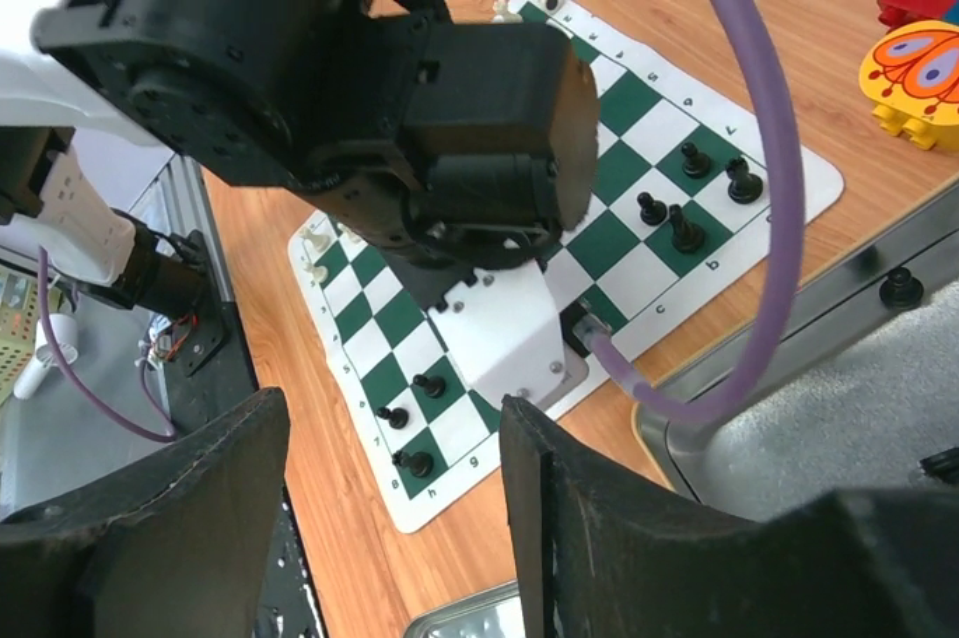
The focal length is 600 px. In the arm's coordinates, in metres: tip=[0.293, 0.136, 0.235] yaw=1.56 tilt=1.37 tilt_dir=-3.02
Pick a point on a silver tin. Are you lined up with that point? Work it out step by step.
Silver tin: at (836, 407)
Going straight down, the gripper lands at: (650, 519)
Error right in the picture ≈ 0.094 m
Error up in the picture ≈ 0.041 m
Picture right, in the arm's axes = (cos(yaw), sin(yaw)) = (cos(1.56), sin(1.56)) = (0.011, 1.000)
Picture up, in the arm's axes = (-sin(yaw), cos(yaw)) = (-1.000, 0.011)
Move = error right × picture right + error up × picture up = 0.094 × (0.011, 1.000) + 0.041 × (-1.000, 0.011) = (-0.040, 0.094) m
Target = tip + move = (0.293, 0.136) + (-0.040, 0.094) = (0.253, 0.230) m
Length of the move = √((-0.040)² + 0.094²) = 0.102 m
Lined up (within 0.02 m)? 0.102 ≥ 0.02, so no
